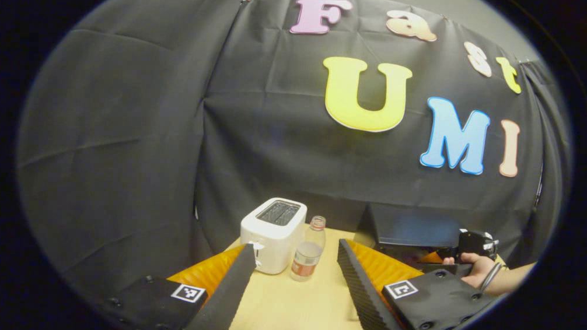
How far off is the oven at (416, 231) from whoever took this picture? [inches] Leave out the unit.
15.2

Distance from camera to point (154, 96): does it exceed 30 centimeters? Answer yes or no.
yes

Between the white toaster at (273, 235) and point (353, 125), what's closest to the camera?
white toaster at (273, 235)

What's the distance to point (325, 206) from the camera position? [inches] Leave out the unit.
29.4

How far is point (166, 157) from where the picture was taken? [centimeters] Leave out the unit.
58.8

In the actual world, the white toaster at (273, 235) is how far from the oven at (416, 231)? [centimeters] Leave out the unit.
37.4

